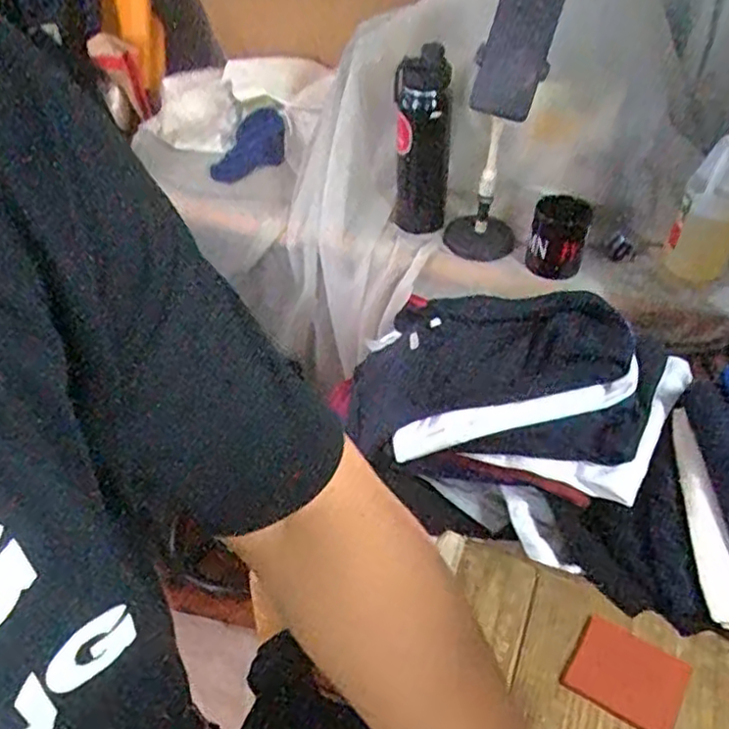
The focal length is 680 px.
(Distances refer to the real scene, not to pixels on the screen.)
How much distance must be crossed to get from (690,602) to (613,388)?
0.214 meters

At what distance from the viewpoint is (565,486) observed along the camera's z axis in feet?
2.312

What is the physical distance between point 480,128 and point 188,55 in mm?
707

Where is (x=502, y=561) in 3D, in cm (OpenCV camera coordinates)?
(14.5, 20.7, 71.3)

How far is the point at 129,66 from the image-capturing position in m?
1.583

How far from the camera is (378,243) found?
3.661ft

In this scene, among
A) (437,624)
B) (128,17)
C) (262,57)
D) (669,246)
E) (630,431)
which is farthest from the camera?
(128,17)

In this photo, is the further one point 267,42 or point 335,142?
point 267,42

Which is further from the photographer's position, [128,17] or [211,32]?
[128,17]

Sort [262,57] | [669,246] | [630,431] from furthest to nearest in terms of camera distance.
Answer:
[262,57], [669,246], [630,431]

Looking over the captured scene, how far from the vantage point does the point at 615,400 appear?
0.655 metres

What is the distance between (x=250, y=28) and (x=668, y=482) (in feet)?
3.852

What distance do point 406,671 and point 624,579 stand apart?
0.450 m

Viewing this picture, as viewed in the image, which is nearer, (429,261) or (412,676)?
(412,676)

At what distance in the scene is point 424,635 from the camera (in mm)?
318

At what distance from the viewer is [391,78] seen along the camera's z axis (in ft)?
3.405

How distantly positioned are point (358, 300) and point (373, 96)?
32.2cm

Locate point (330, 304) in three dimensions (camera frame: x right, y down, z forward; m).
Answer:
(-0.058, -0.103, 1.161)

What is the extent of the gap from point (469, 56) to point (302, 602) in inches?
33.84

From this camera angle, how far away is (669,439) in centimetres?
67.0

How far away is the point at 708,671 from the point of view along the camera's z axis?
604 millimetres

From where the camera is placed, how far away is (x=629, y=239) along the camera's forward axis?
108.4 centimetres

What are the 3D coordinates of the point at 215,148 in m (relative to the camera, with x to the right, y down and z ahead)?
(-0.287, -0.414, 1.302)
